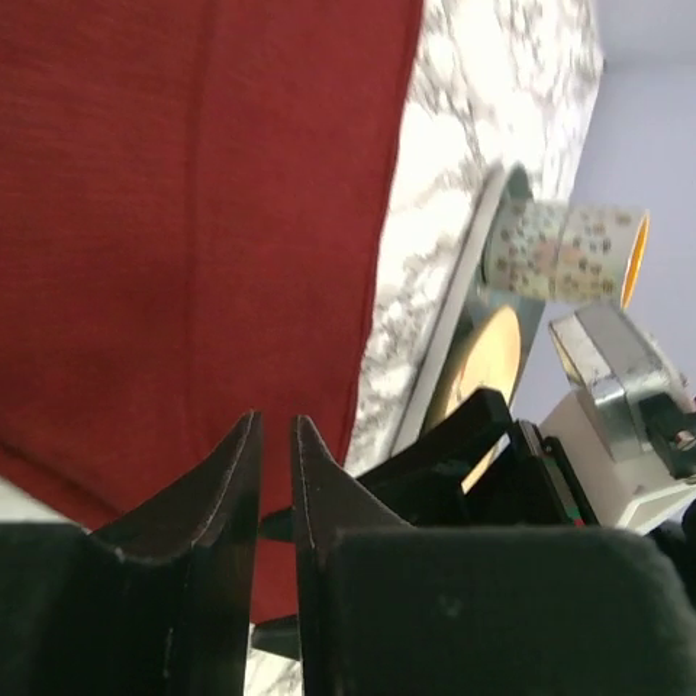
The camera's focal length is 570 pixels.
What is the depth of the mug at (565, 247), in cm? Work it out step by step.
Real size ~ 8.1 cm
Endpoints: (561, 300), (569, 205)
Size in pixels = sqrt((569 - 561)**2 + (300 - 205)**2) = 95 px
Depth = focal length * real size / size in pixels = 570 * 8.1 / 95 = 48.6 cm
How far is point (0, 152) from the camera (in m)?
0.158
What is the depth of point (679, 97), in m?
0.745
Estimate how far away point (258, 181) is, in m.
0.253
